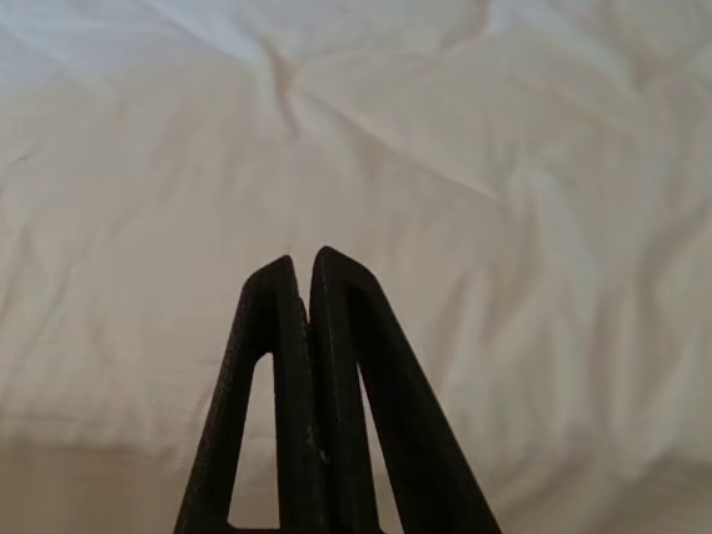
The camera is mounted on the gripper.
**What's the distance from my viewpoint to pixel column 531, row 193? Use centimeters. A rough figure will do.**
45

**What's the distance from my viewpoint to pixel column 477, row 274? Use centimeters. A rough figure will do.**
41

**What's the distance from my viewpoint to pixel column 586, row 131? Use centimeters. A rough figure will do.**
50

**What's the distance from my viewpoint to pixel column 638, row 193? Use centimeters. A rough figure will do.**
46

